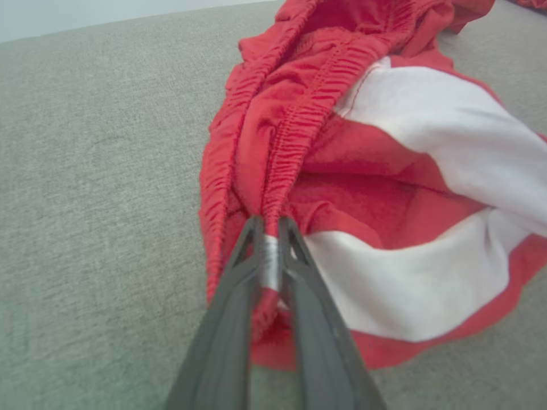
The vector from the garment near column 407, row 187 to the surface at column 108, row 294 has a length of 13.1cm.
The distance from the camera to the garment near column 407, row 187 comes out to 12.9cm.
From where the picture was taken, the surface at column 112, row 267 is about 10.3cm away.
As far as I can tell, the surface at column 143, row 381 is 8.6cm from the camera.
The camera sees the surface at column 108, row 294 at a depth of 9.8cm.
